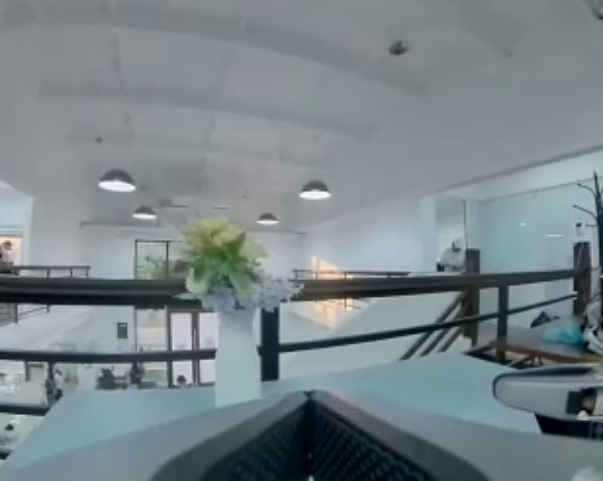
- I want to know how far the spot at (324, 112) is from the camera.
- Roughly 4.78 m
- I want to know how far the spot at (304, 124) is from the camera.
- Roughly 4.92 m
- I want to know how far the spot at (510, 4) is from the camera.
- Roughly 2.15 m
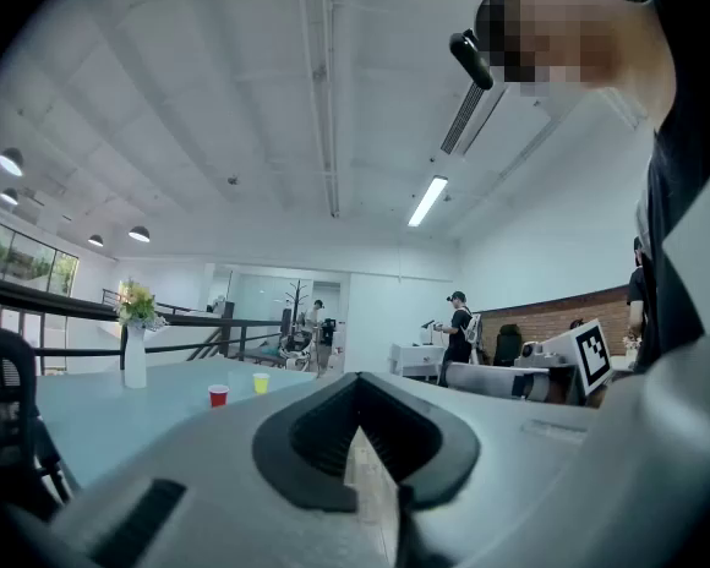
- I want to know how far the spot at (235, 377) is from the camera.
- Roughly 0.72 m
- I want to know how far the spot at (513, 212) is from the camera.
- Roughly 2.45 m
- I want to know how far the spot at (244, 233) is from the camera.
- Roughly 3.86 m
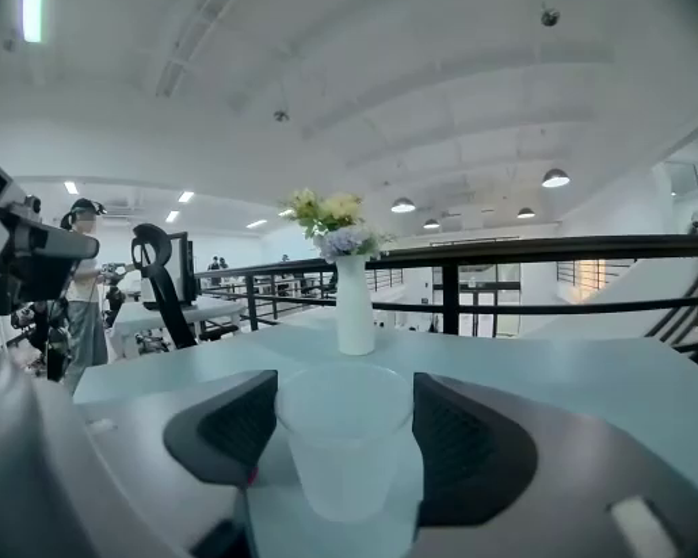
- I want to know how far the spot at (499, 179) is from the camera.
- Roughly 4.33 m
- I want to know how far the spot at (377, 240) is from the camera.
- Roughly 0.44 m
- I want to know how far the spot at (506, 287) is from the camera.
- Roughly 6.06 m
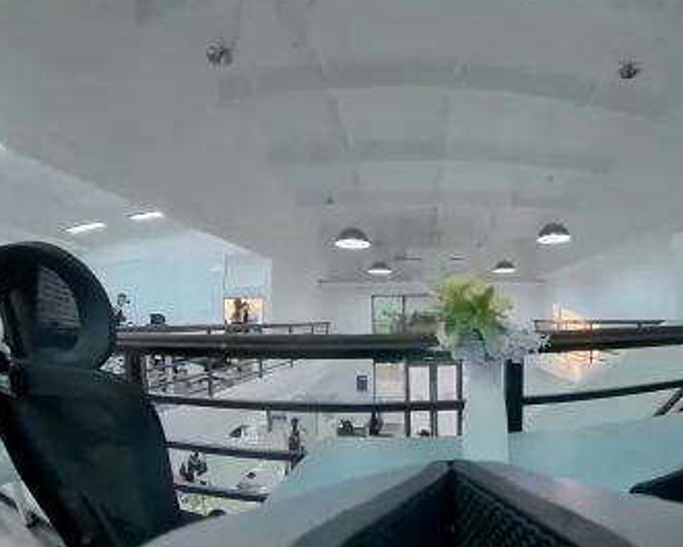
- I want to know how far the spot at (450, 58) is from the camera.
- Roughly 2.83 m
- I want to know how far the spot at (591, 201) is from the camera.
- Roughly 4.30 m
- I want to know how far the spot at (256, 213) is from the camera.
- Roughly 5.68 m
